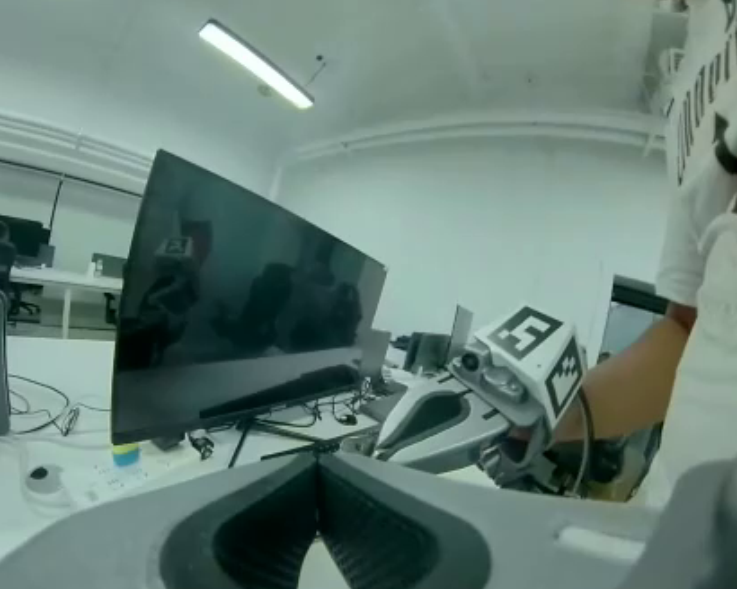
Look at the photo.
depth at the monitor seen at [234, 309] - 35.7 cm
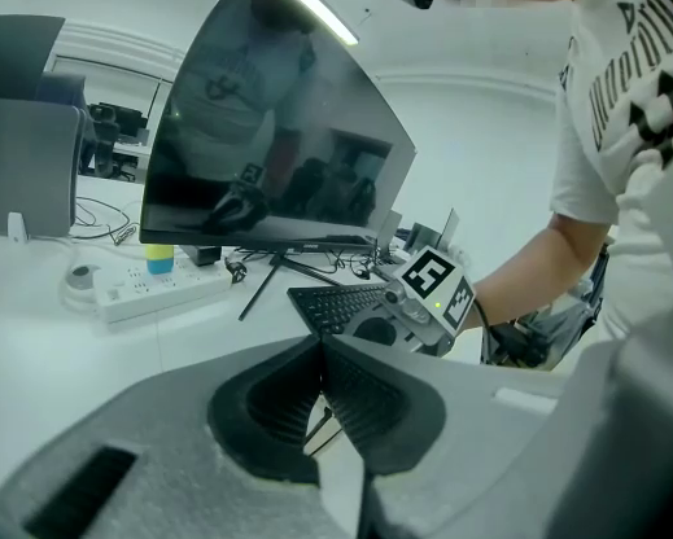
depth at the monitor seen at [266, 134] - 21.0 cm
